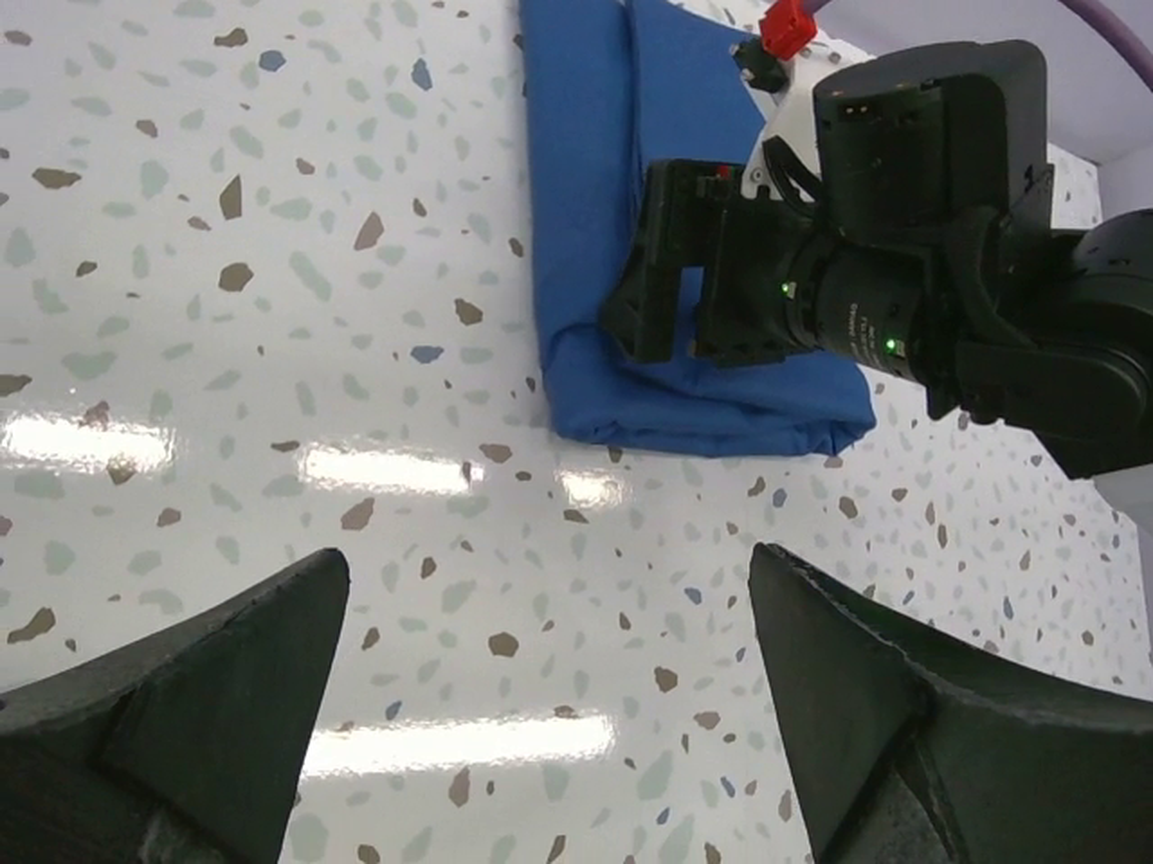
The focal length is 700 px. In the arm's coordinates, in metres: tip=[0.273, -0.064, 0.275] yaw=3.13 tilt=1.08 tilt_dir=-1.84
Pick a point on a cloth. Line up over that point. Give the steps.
Cloth: pixel (635, 81)
Going straight down, the gripper lands at: (355, 560)
Gap right in the image ≈ 0.153 m
Gap up in the image ≈ 0.316 m
Image right, in the arm's axes = (cos(yaw), sin(yaw)) = (cos(3.13), sin(3.13)) = (-1.000, 0.012)
Image up, in the arm's axes = (-sin(yaw), cos(yaw)) = (-0.012, -1.000)
Move = gap right * image right + gap up * image up = 0.153 * (-1.000, 0.012) + 0.316 * (-0.012, -1.000) = (-0.157, -0.314) m
Goal = tip + move = (0.273, -0.064) + (-0.157, -0.314) = (0.116, -0.378) m
Distance to move = sqrt((-0.157)^2 + (-0.314)^2) = 0.351 m
Already lined up (within 0.02 m)? 0.351 >= 0.02, so no
